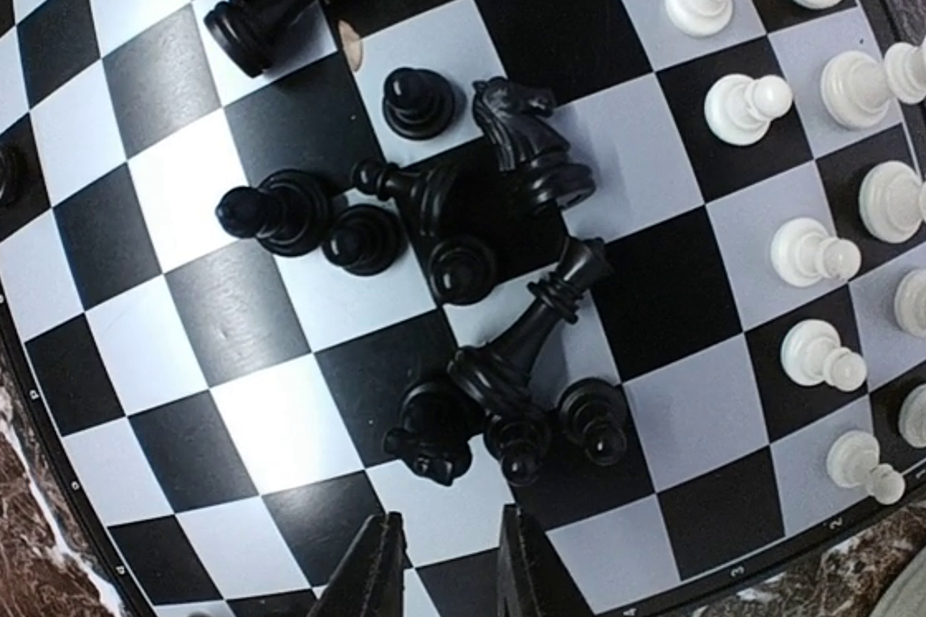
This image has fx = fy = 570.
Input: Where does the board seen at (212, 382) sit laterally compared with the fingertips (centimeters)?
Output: 6 to the left
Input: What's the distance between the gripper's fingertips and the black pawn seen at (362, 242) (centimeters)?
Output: 6
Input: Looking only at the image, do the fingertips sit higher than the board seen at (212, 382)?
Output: no
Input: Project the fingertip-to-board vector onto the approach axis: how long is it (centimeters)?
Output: 4
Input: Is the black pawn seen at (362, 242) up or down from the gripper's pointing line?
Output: up
